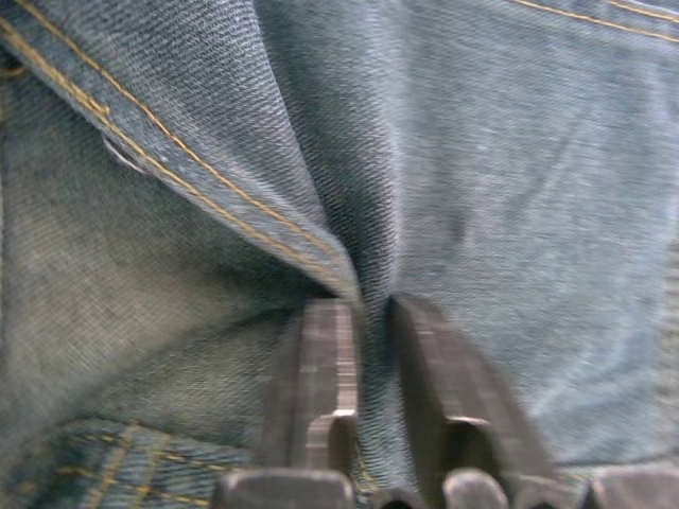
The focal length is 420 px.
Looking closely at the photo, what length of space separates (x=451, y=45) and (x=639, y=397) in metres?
0.12

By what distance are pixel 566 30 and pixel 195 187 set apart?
0.362 ft

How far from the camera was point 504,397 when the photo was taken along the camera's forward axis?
0.210ft

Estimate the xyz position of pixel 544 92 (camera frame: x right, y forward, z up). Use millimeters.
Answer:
(57, 115, 44)

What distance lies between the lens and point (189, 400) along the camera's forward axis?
0.08m

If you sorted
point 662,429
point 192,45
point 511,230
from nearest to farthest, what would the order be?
point 192,45 → point 511,230 → point 662,429

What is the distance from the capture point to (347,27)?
0.09 metres

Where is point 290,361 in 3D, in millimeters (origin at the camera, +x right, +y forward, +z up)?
(-8, 68, -18)

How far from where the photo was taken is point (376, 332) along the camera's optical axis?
0.10 m

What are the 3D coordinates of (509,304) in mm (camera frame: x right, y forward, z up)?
(46, 113, -15)

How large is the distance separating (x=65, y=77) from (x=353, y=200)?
0.181ft

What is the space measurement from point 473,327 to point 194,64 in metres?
0.09

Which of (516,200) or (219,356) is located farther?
(516,200)

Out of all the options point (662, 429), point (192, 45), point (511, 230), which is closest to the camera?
point (192, 45)

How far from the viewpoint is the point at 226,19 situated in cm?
7.2

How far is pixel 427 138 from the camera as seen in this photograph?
10.4cm

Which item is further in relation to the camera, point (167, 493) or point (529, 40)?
point (529, 40)

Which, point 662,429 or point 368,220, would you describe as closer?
point 368,220

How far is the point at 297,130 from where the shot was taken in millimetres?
90

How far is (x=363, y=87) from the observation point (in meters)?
0.09

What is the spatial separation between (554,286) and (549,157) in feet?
0.12

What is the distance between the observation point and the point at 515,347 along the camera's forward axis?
11.5cm

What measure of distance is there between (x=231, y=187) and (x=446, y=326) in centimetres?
4.7
